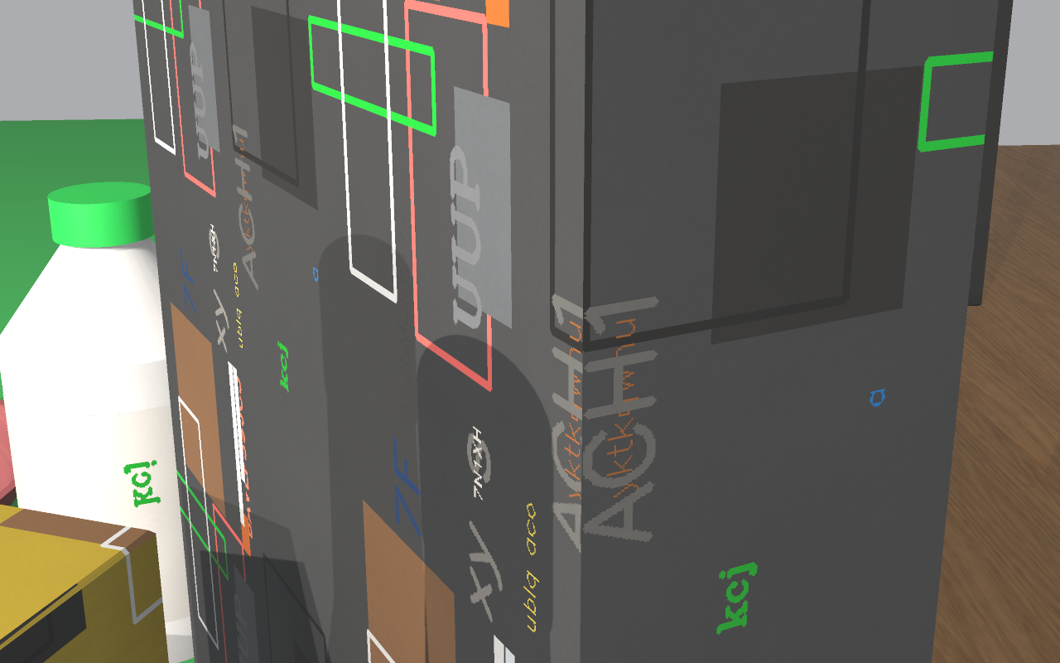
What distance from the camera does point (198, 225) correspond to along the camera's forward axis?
27.7 centimetres

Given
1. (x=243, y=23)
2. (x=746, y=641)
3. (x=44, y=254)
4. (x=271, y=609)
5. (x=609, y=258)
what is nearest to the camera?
(x=609, y=258)

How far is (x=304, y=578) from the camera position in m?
0.248

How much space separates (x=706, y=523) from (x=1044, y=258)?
351.5 centimetres

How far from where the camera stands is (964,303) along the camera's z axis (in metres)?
0.167

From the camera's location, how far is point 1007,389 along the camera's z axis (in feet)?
8.469

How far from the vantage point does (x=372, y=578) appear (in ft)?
0.703

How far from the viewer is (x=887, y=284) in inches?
6.32

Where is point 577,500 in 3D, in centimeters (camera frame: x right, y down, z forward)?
(0.5, 1.8, 14.9)

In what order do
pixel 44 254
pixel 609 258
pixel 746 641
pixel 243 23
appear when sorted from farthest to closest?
pixel 44 254 > pixel 243 23 > pixel 746 641 > pixel 609 258

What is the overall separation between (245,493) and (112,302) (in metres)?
0.148

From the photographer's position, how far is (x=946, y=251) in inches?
6.43

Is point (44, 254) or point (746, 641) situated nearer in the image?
point (746, 641)

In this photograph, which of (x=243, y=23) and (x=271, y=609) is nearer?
(x=243, y=23)

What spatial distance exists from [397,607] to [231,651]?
0.388 feet

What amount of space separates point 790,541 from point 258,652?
0.156 meters

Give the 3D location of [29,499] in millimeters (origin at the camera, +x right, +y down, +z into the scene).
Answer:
(-152, 51, 419)

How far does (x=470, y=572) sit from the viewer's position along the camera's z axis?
179 mm

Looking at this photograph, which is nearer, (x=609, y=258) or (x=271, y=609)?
(x=609, y=258)

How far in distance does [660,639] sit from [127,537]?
3.86 inches

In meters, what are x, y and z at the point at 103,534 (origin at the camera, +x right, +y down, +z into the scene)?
(-0.067, 0.032, 0.219)

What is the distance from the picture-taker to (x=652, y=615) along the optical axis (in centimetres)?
15.8

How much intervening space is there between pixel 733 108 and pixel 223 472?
179mm
